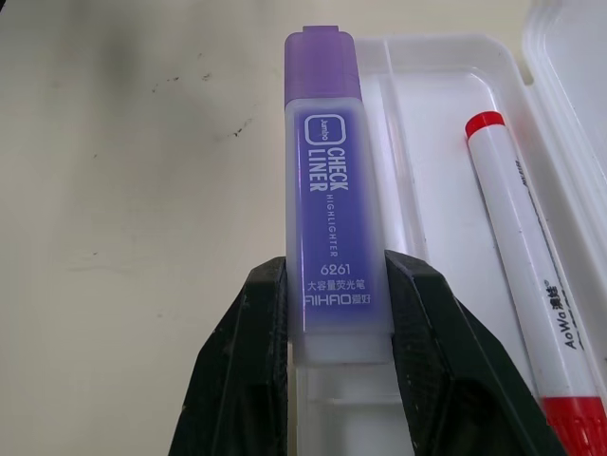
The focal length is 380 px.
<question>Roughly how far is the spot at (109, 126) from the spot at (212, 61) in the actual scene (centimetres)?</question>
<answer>6.0 centimetres</answer>
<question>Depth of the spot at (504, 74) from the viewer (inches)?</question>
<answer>6.5 inches</answer>
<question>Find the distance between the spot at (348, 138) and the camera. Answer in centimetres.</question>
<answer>10.0 centimetres</answer>
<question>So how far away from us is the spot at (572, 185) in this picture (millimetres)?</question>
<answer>131 millimetres</answer>
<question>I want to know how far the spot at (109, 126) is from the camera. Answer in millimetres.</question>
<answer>169 millimetres</answer>
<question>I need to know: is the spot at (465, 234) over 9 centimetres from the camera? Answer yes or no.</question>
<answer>Yes</answer>
